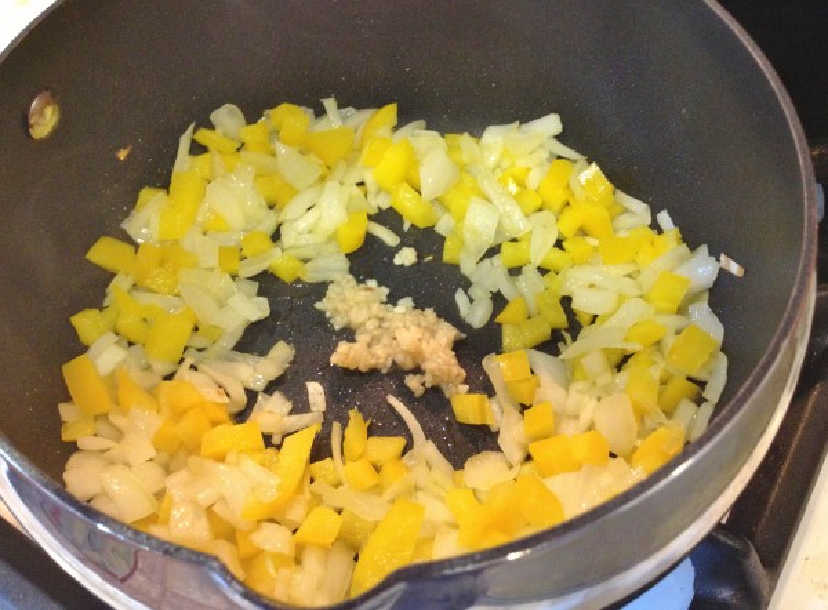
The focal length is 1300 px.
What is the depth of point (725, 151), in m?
0.36
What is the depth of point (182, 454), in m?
0.36
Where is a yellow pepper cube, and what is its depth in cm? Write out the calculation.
Position in the image: (388, 545)
Edges: (352, 595), (417, 504)
Apparent size = √((417 − 352)² + (595 − 504)²) = 112 px
Actual size ≈ 2.8 cm
Depth = focal length × actual size ÷ apparent size = 1300 × 2.8 ÷ 112 = 32.5 cm
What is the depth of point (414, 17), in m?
0.41
